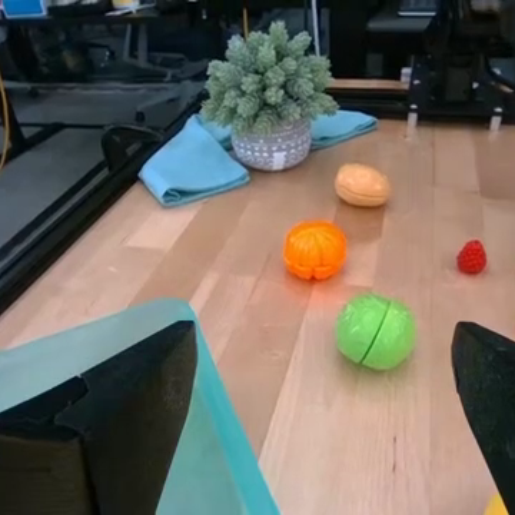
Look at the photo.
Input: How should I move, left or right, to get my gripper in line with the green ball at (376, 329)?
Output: right
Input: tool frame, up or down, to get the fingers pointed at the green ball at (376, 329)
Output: down
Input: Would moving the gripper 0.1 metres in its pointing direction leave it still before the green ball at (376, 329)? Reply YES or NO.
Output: YES
